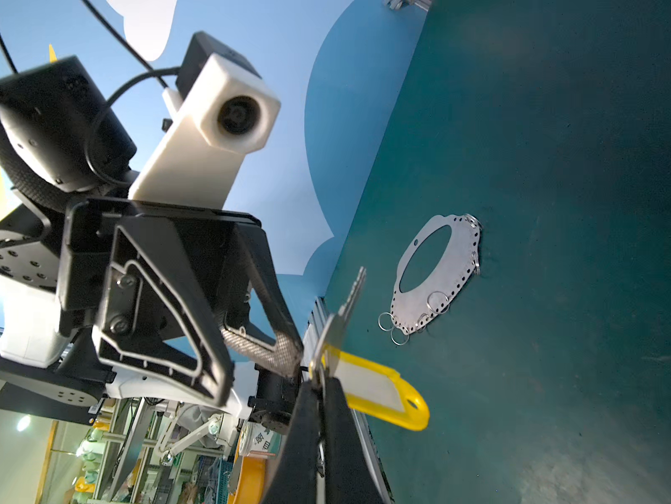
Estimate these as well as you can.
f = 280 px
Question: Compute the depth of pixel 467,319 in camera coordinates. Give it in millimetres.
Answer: In this image, the depth of pixel 467,319 is roughly 296 millimetres.

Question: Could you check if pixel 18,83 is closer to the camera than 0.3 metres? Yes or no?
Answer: Yes

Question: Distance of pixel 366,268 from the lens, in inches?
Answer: Pixel 366,268 sits 21.7 inches from the camera.

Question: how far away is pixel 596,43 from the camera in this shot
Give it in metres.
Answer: From where the picture was taken, pixel 596,43 is about 0.240 metres away.

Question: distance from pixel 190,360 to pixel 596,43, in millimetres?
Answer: Pixel 190,360 and pixel 596,43 are 368 millimetres apart.

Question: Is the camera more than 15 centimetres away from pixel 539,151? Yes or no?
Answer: Yes

